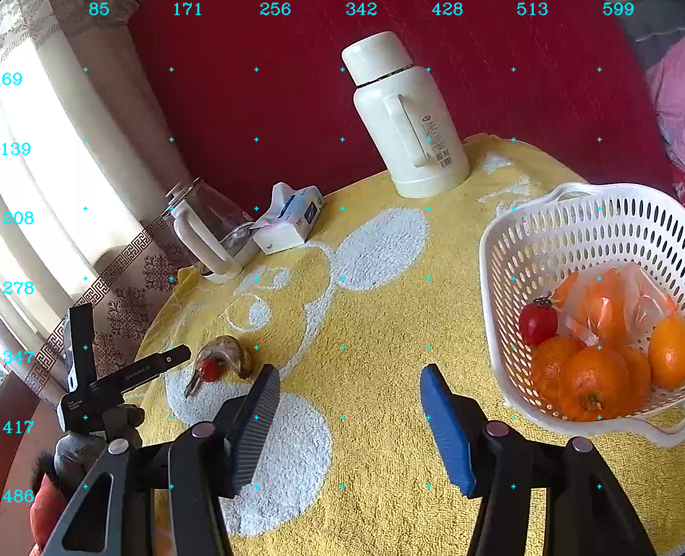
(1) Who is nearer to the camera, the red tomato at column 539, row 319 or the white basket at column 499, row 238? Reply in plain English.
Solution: Should be the red tomato.
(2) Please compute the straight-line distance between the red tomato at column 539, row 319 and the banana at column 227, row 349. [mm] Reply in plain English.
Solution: Straight line: 314mm.
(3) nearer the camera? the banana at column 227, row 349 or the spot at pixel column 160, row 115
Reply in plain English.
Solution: It looks like the banana at column 227, row 349 is nearer.
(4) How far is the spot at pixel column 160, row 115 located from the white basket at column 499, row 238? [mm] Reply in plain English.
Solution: Roughly 1362mm in a straight line.
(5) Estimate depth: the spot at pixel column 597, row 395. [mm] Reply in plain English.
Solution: Maybe 89mm.
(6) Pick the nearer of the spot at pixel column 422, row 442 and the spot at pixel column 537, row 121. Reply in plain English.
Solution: The spot at pixel column 422, row 442 is in front.
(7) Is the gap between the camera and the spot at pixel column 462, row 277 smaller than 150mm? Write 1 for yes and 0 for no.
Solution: 0
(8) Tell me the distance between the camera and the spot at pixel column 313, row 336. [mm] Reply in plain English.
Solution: 311mm from the camera.
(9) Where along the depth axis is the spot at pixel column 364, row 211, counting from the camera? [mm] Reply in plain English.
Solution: Roughly 475mm.
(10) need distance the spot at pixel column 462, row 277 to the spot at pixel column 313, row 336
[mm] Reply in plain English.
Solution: Somewhere around 161mm.
